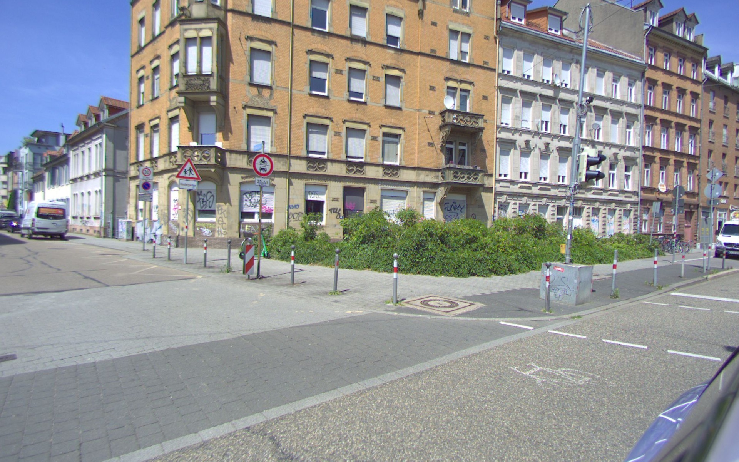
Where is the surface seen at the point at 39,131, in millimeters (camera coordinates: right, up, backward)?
(-49720, 13914, -58340)

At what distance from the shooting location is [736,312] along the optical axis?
719 cm

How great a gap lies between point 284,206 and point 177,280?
11.1 metres

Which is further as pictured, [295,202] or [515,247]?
[295,202]

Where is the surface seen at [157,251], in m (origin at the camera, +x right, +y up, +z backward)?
(-9.76, -1.12, -17.96)

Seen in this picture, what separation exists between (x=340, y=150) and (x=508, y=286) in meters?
14.3

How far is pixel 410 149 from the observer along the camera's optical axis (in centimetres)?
2336

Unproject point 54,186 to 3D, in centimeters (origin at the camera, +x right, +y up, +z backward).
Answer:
(-3394, 425, -4175)

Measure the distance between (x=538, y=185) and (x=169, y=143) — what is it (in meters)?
24.1

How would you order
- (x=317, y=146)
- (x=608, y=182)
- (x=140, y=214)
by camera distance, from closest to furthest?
(x=317, y=146) < (x=140, y=214) < (x=608, y=182)

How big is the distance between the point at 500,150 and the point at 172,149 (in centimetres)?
2040

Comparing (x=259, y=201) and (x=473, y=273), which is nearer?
(x=473, y=273)

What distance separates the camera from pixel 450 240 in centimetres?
1229

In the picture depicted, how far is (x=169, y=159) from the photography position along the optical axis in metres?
20.8

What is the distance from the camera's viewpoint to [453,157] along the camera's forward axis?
80.6ft

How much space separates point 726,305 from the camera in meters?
7.90

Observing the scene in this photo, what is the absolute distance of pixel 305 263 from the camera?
43.8 ft

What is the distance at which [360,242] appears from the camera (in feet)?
44.2

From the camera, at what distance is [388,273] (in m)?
10.9

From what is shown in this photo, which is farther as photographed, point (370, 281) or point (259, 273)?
point (259, 273)

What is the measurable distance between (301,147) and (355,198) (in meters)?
4.15

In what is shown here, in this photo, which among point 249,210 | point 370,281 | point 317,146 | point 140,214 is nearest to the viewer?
point 370,281

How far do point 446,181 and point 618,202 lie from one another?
16842mm
